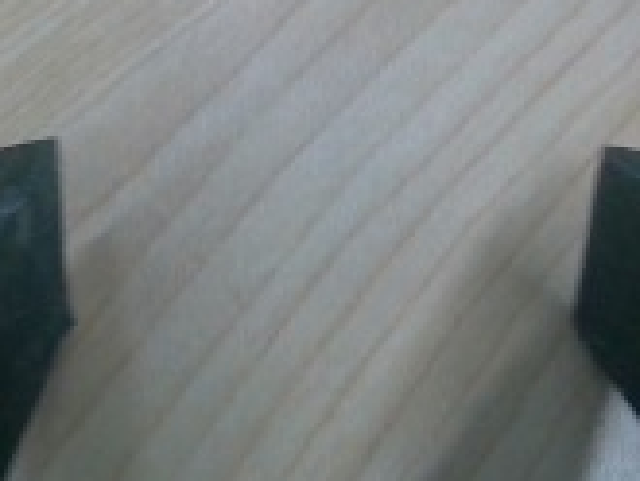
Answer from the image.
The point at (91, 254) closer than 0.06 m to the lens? Nope
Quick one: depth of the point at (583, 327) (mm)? Depth: 109 mm.
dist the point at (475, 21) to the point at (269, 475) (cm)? They're about 7.2 cm apart.
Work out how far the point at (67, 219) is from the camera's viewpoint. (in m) Somewhere near 0.110 m.
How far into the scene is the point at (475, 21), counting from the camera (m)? I'd estimate 0.127 m.
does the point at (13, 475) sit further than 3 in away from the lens Yep
